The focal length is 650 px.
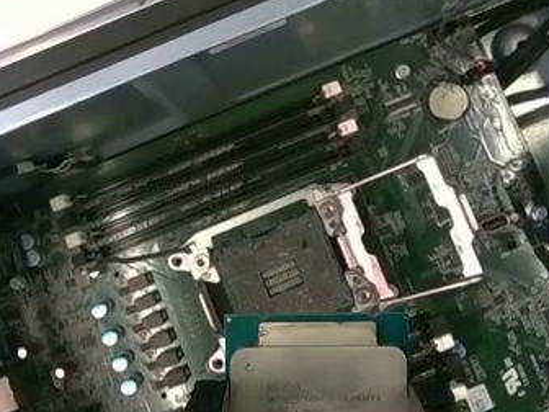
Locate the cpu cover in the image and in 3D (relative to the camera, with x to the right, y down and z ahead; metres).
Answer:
[425,226], at (0.077, 0.010, 0.334)

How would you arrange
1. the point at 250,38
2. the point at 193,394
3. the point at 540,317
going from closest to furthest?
1. the point at 193,394
2. the point at 250,38
3. the point at 540,317

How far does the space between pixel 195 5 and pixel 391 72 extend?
168mm

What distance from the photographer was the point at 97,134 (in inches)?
11.98

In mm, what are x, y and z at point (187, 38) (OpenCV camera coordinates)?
(-26, -50, 191)

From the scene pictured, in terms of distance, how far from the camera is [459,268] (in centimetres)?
33.3

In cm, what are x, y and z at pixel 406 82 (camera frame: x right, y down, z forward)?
(6.9, -6.4, 33.5)

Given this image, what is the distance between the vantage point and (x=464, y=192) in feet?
1.094

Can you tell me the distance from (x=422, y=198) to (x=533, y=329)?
0.284 ft

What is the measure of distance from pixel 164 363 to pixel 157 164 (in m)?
0.101

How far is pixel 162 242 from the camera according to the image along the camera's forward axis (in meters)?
0.338

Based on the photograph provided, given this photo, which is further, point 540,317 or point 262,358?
point 540,317

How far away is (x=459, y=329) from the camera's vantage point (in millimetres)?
333

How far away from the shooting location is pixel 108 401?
0.338 meters

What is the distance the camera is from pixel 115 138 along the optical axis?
1.064ft

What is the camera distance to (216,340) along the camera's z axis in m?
0.336

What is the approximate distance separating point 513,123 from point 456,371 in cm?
13.0
